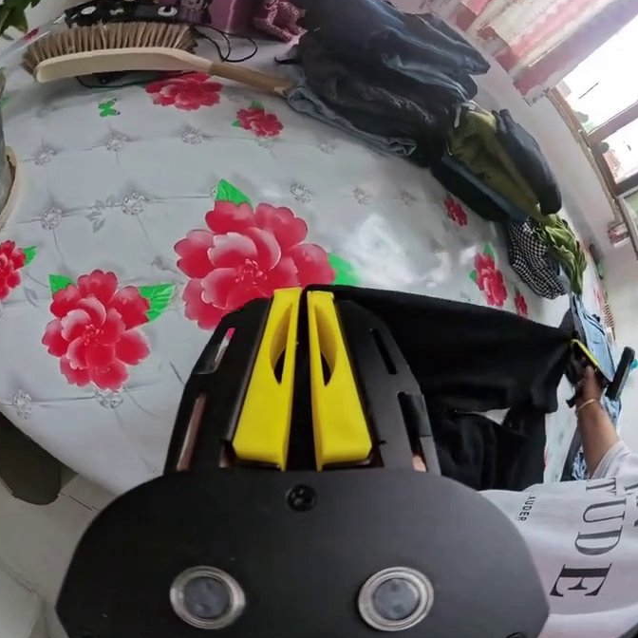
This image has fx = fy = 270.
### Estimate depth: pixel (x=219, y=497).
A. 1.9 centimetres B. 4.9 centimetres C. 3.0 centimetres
B

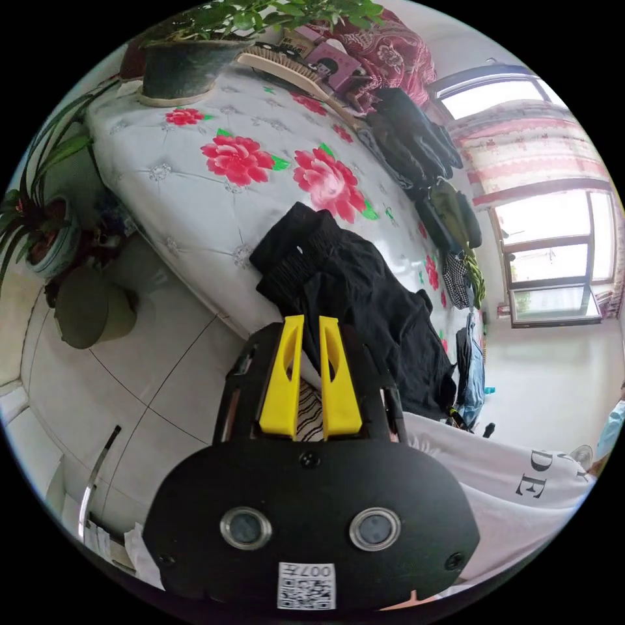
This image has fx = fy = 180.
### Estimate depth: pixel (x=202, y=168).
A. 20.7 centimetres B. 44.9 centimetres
A

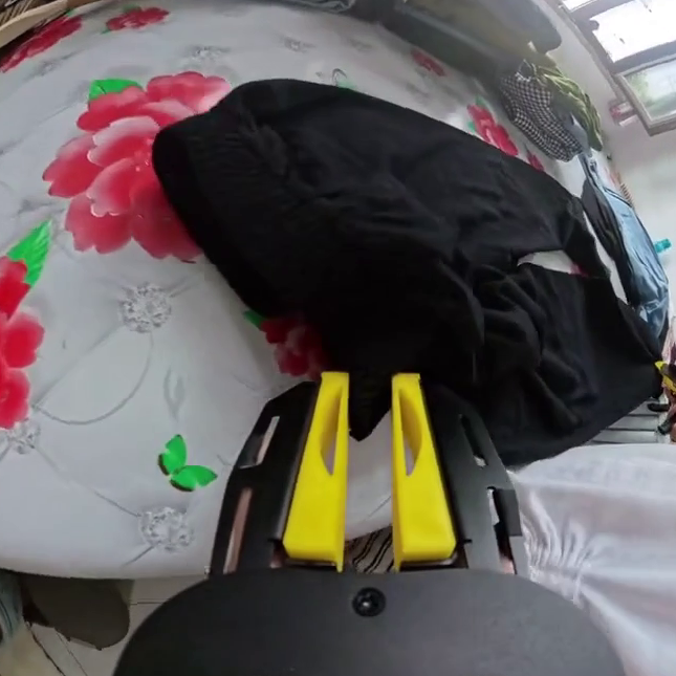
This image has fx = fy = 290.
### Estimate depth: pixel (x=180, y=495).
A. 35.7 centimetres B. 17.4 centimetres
B

